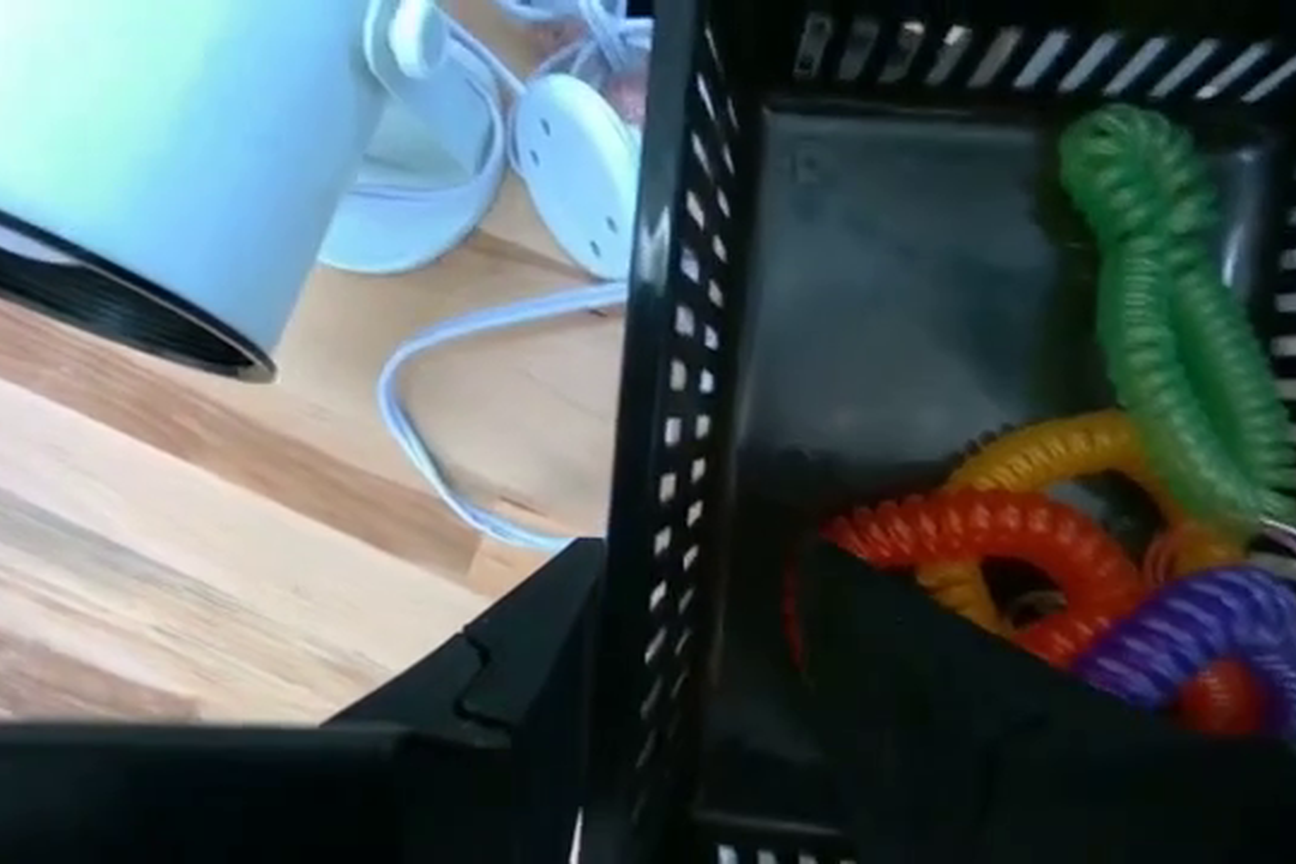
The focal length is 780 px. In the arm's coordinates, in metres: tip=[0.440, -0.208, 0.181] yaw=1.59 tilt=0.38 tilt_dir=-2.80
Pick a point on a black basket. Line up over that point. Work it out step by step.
Black basket: at (858, 322)
Spot straight below the gripper: (709, 534)
Offset right in the picture ≈ 0.027 m
Offset up in the picture ≈ 0.038 m
Picture right, in the arm's axes = (cos(yaw), sin(yaw)) = (cos(1.59), sin(1.59)) = (-0.019, 1.000)
Picture up, in the arm's axes = (-sin(yaw), cos(yaw)) = (-1.000, -0.019)
Move = offset right * picture right + offset up * picture up = 0.027 * (-0.019, 1.000) + 0.038 * (-1.000, -0.019) = (-0.039, 0.026) m
New position = tip + move = (0.440, -0.208) + (-0.039, 0.026) = (0.401, -0.182) m
Distance to move = sqrt((-0.039)^2 + 0.026^2) = 0.047 m
Lined up before moving (within 0.02 m)? 0.047 >= 0.02, so no
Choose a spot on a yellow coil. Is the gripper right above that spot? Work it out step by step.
Yellow coil: at (1054, 452)
Spot straight below the gripper: (709, 534)
Offset right in the picture ≈ 0.057 m
Offset up in the picture ≈ 0.016 m
Picture right, in the arm's axes = (cos(yaw), sin(yaw)) = (cos(1.59), sin(1.59)) = (-0.019, 1.000)
Picture up, in the arm's axes = (-sin(yaw), cos(yaw)) = (-1.000, -0.019)
Move = offset right * picture right + offset up * picture up = 0.057 * (-0.019, 1.000) + 0.016 * (-1.000, -0.019) = (-0.017, 0.057) m
New position = tip + move = (0.440, -0.208) + (-0.017, 0.057) = (0.423, -0.151) m
Distance to move = sqrt((-0.017)^2 + 0.057^2) = 0.059 m
Lined up (within 0.02 m)? 0.059 >= 0.02, so no
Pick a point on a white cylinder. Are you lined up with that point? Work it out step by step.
White cylinder: at (142, 128)
Spot straight below the gripper: (709, 534)
Offset right in the picture ≈ -0.107 m
Offset up in the picture ≈ 0.076 m
Picture right, in the arm's axes = (cos(yaw), sin(yaw)) = (cos(1.59), sin(1.59)) = (-0.019, 1.000)
Picture up, in the arm's axes = (-sin(yaw), cos(yaw)) = (-1.000, -0.019)
Move = offset right * picture right + offset up * picture up = -0.107 * (-0.019, 1.000) + 0.076 * (-1.000, -0.019) = (-0.074, -0.108) m
New position = tip + move = (0.440, -0.208) + (-0.074, -0.108) = (0.366, -0.316) m
Distance to move = sqrt((-0.074)^2 + (-0.108)^2) = 0.131 m
Lined up (within 0.02 m)? 0.131 >= 0.02, so no
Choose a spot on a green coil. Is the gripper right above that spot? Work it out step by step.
Green coil: at (1124, 157)
Spot straight below the gripper: (709, 534)
Offset right in the picture ≈ 0.068 m
Offset up in the picture ≈ 0.064 m
Picture right, in the arm's axes = (cos(yaw), sin(yaw)) = (cos(1.59), sin(1.59)) = (-0.019, 1.000)
Picture up, in the arm's axes = (-sin(yaw), cos(yaw)) = (-1.000, -0.019)
Move = offset right * picture right + offset up * picture up = 0.068 * (-0.019, 1.000) + 0.064 * (-1.000, -0.019) = (-0.065, 0.067) m
New position = tip + move = (0.440, -0.208) + (-0.065, 0.067) = (0.375, -0.141) m
Distance to move = sqrt((-0.065)^2 + 0.067^2) = 0.093 m
Lined up (within 0.02 m)? 0.093 >= 0.02, so no
